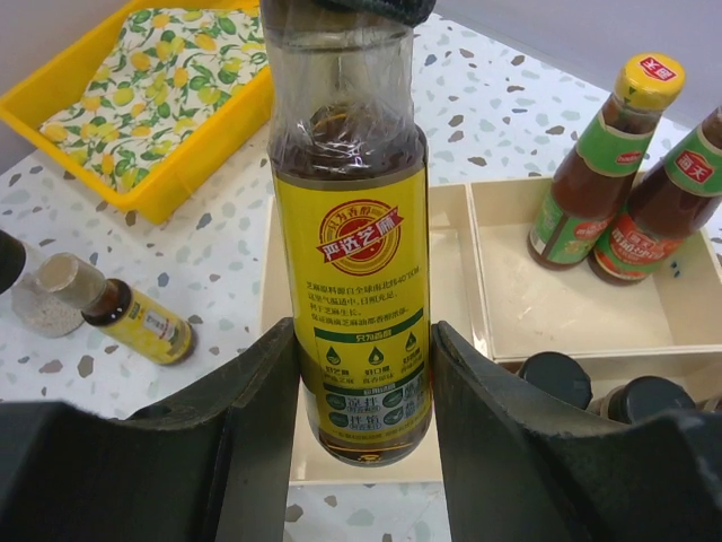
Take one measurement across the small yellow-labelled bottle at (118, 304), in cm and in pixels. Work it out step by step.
Physical span: about 3.5 cm
Edges: (102, 331), (130, 286)
Apparent span = sqrt((130 - 102)^2 + (331 - 286)^2) = 53 px
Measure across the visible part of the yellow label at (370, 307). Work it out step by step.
Physical span: about 3.5 cm
Edges: (295, 311), (428, 304)
Apparent span = sqrt((428 - 295)^2 + (311 - 304)^2) = 133 px
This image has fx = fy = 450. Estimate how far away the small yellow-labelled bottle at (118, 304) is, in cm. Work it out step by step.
Distance from the camera = focal length * physical span / apparent span = 450 * 3.5 / 53 = 29.7 cm
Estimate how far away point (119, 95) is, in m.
0.516
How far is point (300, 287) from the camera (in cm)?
11.2
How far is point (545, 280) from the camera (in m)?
0.396
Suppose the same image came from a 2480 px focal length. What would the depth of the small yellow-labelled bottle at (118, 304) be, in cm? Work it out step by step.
Distance from the camera = focal length * physical span / apparent span = 2480 * 3.5 / 53 = 163.8 cm
